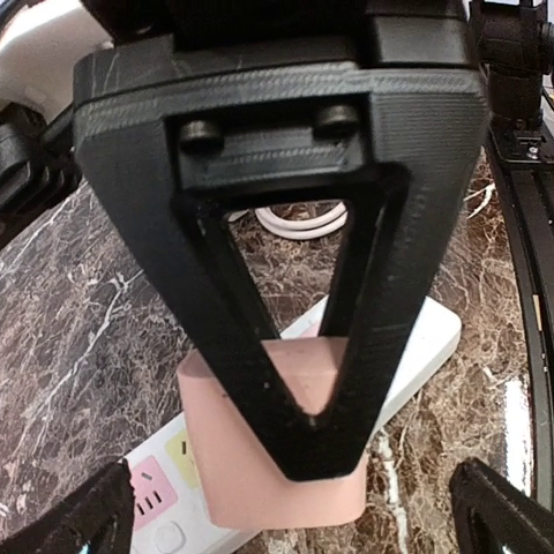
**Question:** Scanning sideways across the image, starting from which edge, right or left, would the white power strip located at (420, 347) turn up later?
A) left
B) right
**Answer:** A) left

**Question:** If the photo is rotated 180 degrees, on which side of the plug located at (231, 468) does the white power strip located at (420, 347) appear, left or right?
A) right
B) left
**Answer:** B) left

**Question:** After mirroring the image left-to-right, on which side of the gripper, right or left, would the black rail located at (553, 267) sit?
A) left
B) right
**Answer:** A) left

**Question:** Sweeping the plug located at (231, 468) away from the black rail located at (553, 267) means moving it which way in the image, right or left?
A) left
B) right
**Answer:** A) left

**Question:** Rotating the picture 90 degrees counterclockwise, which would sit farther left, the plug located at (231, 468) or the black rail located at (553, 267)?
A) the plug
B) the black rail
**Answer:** B) the black rail

